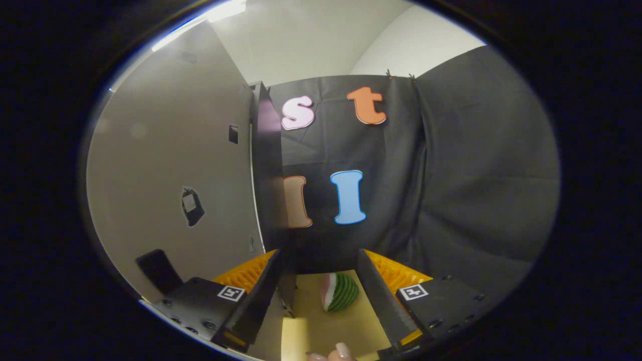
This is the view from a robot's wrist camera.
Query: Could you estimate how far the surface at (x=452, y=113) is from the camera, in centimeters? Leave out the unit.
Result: 53.5
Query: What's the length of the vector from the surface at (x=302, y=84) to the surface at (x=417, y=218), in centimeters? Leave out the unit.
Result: 115.6
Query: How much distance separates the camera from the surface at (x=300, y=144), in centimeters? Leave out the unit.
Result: 85.4
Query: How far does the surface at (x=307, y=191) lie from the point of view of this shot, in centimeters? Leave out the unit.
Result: 87.4
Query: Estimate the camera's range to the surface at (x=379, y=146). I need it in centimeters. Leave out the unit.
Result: 81.6
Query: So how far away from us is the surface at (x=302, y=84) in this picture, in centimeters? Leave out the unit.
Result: 82.1
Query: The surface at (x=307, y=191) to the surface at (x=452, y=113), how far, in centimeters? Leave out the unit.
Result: 90.4
